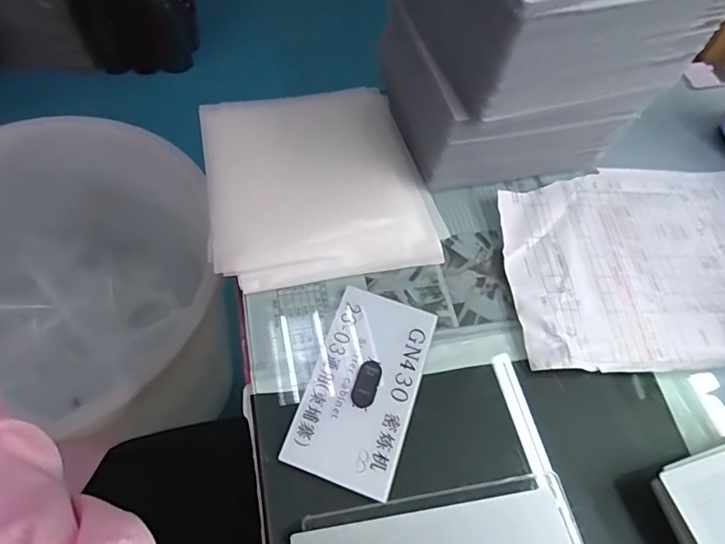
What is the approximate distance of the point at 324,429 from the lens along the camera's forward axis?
0.347 m

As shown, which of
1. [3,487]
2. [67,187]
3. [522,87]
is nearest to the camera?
[3,487]

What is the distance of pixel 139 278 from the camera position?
2.714 ft

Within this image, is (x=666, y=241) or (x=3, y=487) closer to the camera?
(x=3, y=487)

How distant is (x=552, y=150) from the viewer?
45.7 cm

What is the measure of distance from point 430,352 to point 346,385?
2.91 inches

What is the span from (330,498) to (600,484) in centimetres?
19.9

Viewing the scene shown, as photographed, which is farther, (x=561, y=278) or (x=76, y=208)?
(x=76, y=208)

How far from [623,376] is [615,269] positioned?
0.329 ft

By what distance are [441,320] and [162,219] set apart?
598 mm

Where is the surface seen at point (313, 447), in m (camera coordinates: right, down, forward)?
(-0.036, 0.126, 0.340)

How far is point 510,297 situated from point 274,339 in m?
0.205

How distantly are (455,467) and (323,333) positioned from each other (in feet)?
0.454

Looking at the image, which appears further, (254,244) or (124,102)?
(124,102)

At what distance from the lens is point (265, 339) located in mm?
381

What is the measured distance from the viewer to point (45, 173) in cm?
70.4

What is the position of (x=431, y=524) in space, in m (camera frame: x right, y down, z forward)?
(0.046, 0.169, 0.322)

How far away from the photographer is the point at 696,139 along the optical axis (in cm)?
57.9

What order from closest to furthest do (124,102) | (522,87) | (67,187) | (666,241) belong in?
(522,87) → (666,241) → (67,187) → (124,102)

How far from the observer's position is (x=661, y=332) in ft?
1.369

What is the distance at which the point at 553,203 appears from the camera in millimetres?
474

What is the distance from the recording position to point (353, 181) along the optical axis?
0.466 m

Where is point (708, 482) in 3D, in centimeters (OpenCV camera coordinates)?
(22.9, 14.0, 33.4)
